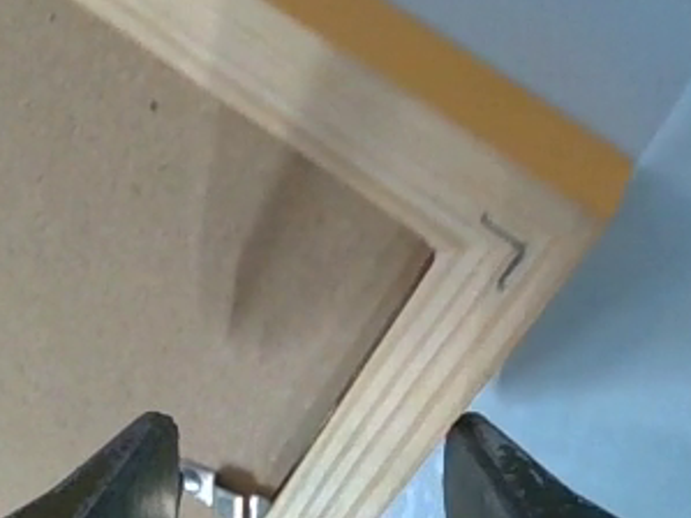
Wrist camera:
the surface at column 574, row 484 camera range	154 mm
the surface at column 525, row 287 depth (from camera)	132 mm
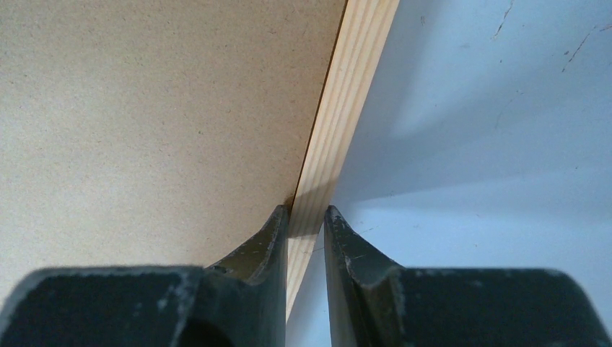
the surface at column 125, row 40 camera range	121 mm
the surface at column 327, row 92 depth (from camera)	114 mm
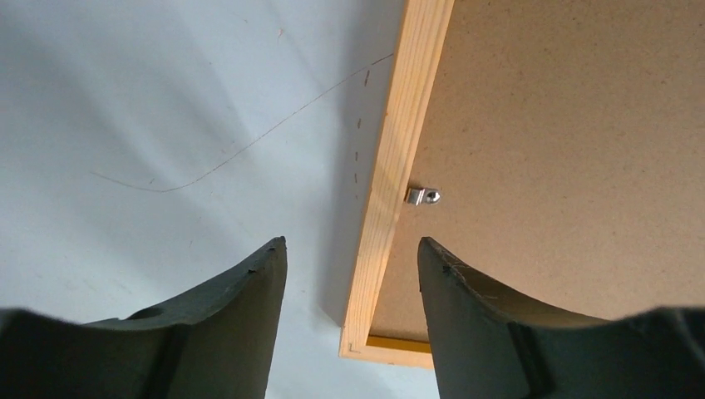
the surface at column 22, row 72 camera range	149 mm
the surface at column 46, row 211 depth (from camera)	186 mm
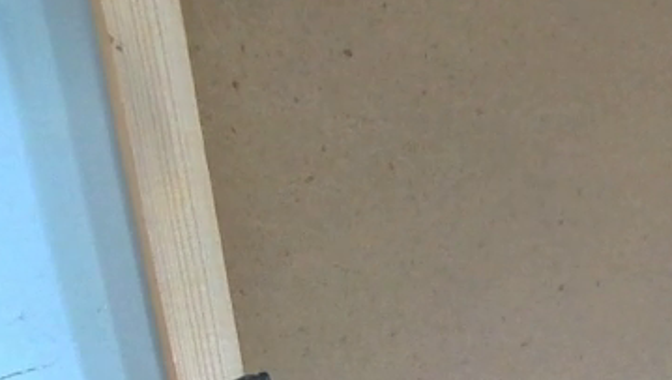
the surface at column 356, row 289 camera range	216 mm
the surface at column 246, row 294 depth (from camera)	208 mm
